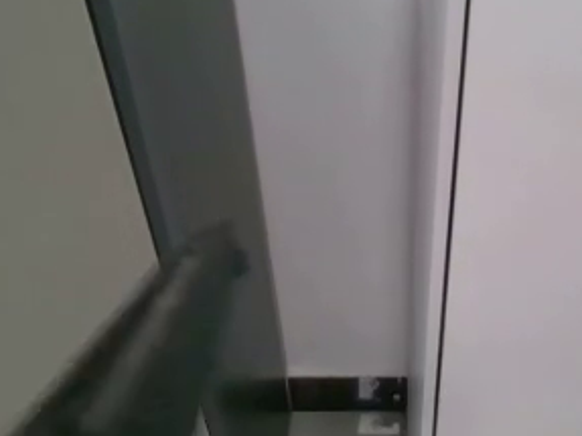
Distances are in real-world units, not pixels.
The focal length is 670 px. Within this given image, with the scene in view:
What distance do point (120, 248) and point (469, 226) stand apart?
0.204 meters

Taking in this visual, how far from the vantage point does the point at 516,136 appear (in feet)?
1.117

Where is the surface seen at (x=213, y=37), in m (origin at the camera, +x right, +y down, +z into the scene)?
(-0.051, -0.125, 0.491)

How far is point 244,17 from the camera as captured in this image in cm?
55.0

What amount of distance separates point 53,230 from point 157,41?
0.121 meters

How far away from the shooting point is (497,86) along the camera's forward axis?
0.325m

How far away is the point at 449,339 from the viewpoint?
17.32 inches

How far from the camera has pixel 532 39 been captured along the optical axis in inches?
12.16

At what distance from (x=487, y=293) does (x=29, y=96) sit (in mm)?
277

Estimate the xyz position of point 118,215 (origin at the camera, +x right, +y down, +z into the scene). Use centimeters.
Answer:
(-9.4, 0.0, 39.5)

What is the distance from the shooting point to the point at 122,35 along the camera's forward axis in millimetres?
338

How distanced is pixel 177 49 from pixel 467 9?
0.598 feet

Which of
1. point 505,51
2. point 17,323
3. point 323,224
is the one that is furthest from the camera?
point 323,224

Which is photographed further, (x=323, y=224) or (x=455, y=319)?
(x=323, y=224)

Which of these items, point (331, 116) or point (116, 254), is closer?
point (116, 254)

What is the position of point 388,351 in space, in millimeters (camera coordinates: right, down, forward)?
(114, 157, 764)

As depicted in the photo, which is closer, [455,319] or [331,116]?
[455,319]

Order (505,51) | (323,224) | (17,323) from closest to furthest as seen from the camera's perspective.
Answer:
(505,51)
(17,323)
(323,224)

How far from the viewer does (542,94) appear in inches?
12.78

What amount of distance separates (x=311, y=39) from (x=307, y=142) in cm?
9.5

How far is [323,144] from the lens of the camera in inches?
23.93

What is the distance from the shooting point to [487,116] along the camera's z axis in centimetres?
33.7

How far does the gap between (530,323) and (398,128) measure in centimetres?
23.0
